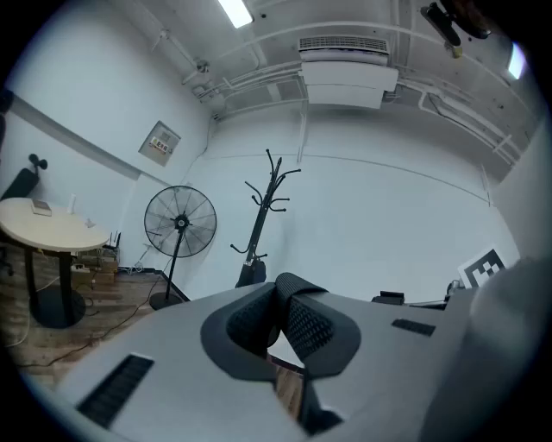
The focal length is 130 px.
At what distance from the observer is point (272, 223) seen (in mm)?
1392

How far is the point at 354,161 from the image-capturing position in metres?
1.265

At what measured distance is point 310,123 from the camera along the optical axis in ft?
5.286

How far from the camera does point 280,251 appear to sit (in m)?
1.279

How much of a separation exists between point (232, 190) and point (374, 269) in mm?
1863

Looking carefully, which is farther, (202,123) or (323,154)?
(202,123)

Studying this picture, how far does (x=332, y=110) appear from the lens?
1556 millimetres

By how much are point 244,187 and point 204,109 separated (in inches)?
83.82

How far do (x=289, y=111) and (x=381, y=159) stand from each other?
1595 millimetres

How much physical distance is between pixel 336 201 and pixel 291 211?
47.7cm

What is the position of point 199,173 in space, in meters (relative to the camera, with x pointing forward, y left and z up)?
(2.121, 1.377, 0.836)

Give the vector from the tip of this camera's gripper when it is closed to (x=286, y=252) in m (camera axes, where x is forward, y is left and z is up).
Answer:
(1.147, -0.106, -0.270)

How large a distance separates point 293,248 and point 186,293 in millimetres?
1749

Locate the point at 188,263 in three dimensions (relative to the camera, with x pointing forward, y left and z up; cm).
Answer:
(169.0, 129.5, -65.9)

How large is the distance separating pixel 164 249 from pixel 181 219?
0.491 m

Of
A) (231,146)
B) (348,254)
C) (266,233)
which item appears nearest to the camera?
(348,254)

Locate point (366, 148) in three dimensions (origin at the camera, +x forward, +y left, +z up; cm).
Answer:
(124.6, -107.1, 83.5)

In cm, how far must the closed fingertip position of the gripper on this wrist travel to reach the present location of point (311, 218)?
121.3

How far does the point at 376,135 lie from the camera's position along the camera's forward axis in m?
1.233

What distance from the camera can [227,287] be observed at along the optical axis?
1.374 m

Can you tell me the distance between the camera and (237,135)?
2.044m

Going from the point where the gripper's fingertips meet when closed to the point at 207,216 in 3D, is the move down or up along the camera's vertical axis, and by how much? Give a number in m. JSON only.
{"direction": "up", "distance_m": 0.097}

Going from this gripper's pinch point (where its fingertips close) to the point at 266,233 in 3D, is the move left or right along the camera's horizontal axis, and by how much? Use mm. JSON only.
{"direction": "left", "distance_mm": 106}

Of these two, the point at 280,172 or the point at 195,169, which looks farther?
the point at 195,169

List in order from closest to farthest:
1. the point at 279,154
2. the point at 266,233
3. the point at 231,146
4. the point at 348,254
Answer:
1. the point at 348,254
2. the point at 266,233
3. the point at 279,154
4. the point at 231,146

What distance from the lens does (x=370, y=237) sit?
1.031 metres

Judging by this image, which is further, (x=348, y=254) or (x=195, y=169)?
(x=195, y=169)
